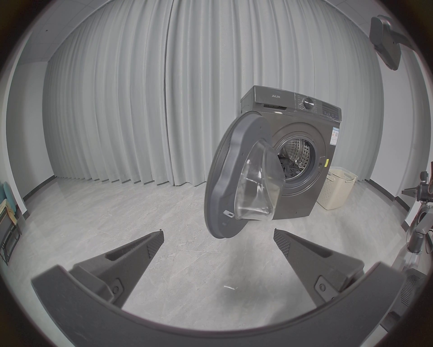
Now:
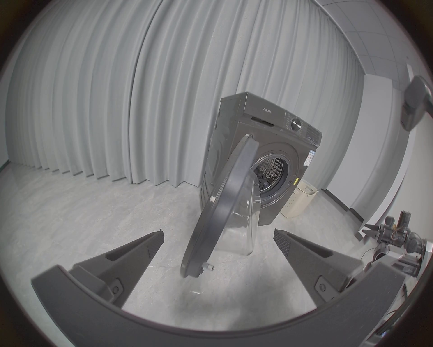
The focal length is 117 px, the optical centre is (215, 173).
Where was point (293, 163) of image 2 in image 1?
[318, 143]
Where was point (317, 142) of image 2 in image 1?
[337, 117]
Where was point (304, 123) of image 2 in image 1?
[317, 101]
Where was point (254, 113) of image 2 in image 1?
[264, 101]
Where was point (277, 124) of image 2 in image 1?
[289, 106]
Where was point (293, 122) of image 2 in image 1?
[305, 101]
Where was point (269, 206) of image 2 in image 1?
[303, 193]
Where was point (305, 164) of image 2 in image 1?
[332, 143]
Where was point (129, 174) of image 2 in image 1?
[171, 177]
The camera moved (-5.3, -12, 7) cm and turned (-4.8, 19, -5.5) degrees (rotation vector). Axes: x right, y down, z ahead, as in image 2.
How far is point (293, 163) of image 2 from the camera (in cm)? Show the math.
In image 1: (318, 143)
Lens distortion: too large to triangulate
Depth ~ 63.2 cm
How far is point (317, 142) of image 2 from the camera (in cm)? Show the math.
In image 1: (337, 117)
Lens distortion: too large to triangulate
Depth ~ 57.0 cm
